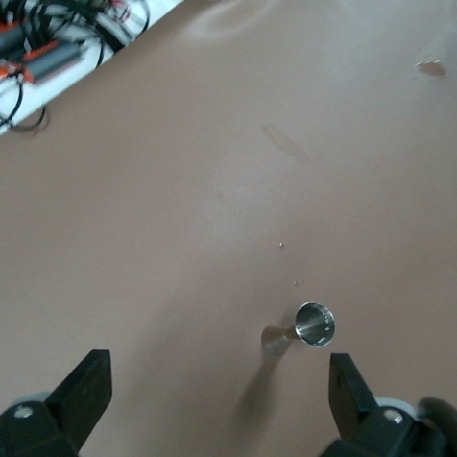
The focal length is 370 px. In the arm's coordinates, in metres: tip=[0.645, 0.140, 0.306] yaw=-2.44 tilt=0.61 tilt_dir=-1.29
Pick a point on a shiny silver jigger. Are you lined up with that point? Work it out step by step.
Shiny silver jigger: pixel (314, 322)
Going straight down, the gripper lands at: (165, 399)
Gap right in the picture ≈ 0.155 m
Gap up in the picture ≈ 0.078 m
Picture right, in the arm's axes = (cos(yaw), sin(yaw)) = (cos(-2.44), sin(-2.44)) = (-0.764, -0.645)
Picture up, in the arm's axes = (-sin(yaw), cos(yaw)) = (0.645, -0.764)
Move = gap right · picture right + gap up · picture up = 0.155 · (-0.764, -0.645) + 0.078 · (0.645, -0.764) = (-0.068, -0.160) m
Goal = tip + move = (0.645, 0.140) + (-0.068, -0.160) = (0.577, -0.020) m
Distance to move = √((-0.068)² + (-0.160)²) = 0.174 m
Lined up (within 0.02 m)? 0.174 ≥ 0.02, so no
